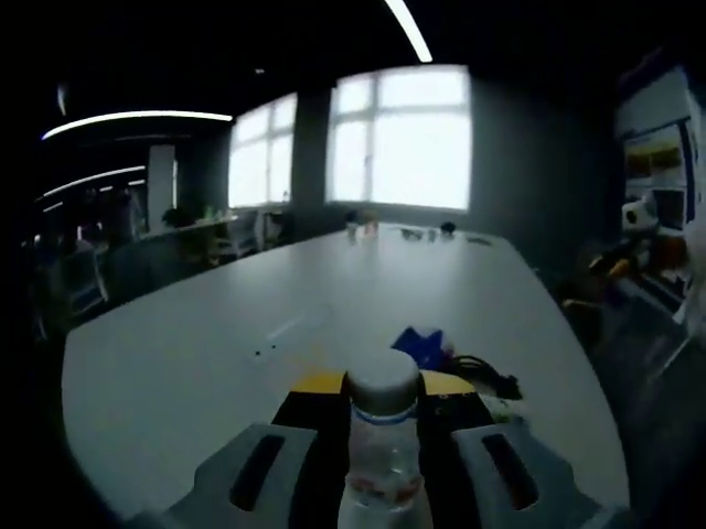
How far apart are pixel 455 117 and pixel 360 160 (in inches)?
48.13

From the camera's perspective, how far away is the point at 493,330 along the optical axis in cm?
45.5

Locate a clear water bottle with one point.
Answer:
[383, 440]

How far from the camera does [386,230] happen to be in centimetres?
170.8

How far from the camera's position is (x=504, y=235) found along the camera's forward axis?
2140 millimetres

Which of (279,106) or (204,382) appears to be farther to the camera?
(279,106)

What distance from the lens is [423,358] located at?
0.30m

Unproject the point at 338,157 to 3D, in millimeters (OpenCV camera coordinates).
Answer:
(-484, -1444, 2681)

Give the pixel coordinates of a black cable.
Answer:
(487, 376)

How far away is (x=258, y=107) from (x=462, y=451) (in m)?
4.55

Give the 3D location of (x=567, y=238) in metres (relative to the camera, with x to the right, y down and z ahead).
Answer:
(1.980, -0.342, 1.817)

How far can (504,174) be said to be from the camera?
1.96 m

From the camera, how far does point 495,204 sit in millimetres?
2094

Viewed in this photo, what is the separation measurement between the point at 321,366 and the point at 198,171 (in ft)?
19.66

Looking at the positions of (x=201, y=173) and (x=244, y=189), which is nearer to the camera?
(x=244, y=189)

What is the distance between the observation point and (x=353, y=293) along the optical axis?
62.2 centimetres

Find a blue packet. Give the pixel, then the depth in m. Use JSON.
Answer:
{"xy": [420, 345], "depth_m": 0.321}

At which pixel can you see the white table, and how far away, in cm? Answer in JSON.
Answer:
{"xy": [198, 364], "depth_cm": 29.4}

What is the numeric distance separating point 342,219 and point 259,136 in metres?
2.21

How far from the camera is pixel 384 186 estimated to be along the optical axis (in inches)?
101.23

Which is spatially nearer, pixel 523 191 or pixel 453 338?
pixel 453 338
